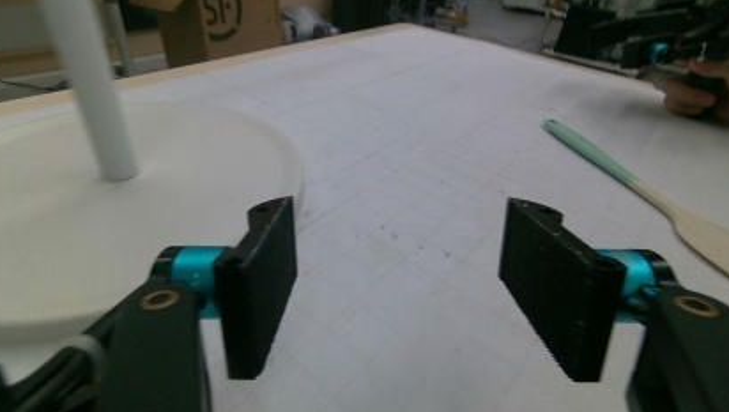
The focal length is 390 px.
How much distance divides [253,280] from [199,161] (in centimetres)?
19.1

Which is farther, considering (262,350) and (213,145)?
(213,145)

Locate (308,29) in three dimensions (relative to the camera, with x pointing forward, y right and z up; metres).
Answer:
(2.499, -0.363, 1.154)

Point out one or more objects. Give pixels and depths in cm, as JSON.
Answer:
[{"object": "spatula", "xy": [607, 161], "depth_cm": 29.5}]

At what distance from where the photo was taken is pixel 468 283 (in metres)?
0.190

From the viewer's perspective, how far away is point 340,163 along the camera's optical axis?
0.274 meters

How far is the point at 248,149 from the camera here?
0.258 meters

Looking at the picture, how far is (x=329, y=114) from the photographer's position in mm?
340

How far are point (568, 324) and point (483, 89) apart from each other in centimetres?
39.2

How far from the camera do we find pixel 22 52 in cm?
196.6

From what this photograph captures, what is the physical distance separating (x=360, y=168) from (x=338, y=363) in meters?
0.148

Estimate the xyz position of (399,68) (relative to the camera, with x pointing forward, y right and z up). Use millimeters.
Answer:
(463, 42, 166)

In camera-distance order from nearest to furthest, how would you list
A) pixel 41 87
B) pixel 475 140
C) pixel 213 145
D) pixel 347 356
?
1. pixel 347 356
2. pixel 213 145
3. pixel 475 140
4. pixel 41 87

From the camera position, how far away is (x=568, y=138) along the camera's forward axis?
1.067 ft

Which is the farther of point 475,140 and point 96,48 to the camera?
point 475,140

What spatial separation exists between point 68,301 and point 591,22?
340.7 centimetres

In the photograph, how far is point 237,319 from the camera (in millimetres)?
73

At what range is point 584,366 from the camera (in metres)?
0.074
